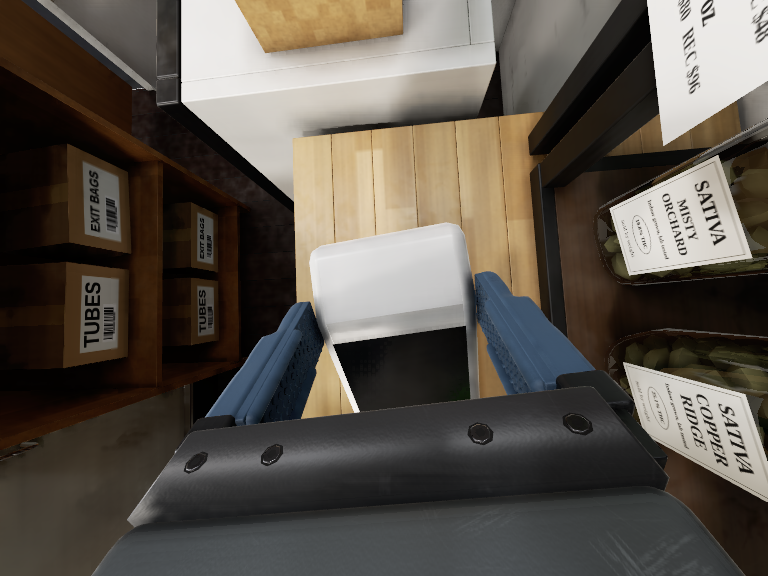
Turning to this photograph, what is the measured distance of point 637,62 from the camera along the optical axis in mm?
214

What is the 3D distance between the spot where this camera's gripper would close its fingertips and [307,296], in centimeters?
29.9

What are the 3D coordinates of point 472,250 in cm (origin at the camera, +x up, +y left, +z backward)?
(5.4, -12.6, -40.7)

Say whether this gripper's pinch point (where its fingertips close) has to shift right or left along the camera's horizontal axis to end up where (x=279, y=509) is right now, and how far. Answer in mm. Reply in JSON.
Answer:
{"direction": "left", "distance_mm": 24}

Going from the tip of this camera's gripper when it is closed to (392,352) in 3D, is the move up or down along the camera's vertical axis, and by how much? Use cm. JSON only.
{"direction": "down", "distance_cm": 2.3}

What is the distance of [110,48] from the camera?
120.0 cm

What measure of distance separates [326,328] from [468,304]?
2.87 inches

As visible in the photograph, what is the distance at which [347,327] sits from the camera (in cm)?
14.7

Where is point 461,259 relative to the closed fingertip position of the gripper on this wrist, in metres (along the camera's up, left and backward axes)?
(0.026, -0.033, 0.012)

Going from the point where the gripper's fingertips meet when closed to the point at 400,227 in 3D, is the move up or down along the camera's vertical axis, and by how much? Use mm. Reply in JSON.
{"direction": "up", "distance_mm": 101}

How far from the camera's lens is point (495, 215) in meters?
0.407

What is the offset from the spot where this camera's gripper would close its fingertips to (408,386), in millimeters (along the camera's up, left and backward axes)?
(-46, -9, -16)

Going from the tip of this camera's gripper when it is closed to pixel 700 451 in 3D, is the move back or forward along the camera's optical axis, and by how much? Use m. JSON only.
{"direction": "forward", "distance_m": 0.089}

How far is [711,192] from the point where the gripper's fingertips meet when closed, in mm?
267

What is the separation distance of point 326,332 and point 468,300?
74mm

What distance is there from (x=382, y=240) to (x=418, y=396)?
97 mm

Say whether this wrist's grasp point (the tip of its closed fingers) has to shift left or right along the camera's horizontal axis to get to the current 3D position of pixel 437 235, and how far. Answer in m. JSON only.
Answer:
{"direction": "right", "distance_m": 0.021}

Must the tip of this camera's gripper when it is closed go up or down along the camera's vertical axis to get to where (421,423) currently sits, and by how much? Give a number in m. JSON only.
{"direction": "down", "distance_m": 0.016}

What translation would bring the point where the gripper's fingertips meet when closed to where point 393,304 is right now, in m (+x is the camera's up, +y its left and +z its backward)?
(0.004, 0.001, 0.011)

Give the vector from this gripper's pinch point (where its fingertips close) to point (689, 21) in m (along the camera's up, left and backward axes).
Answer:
(0.170, -0.176, -0.016)
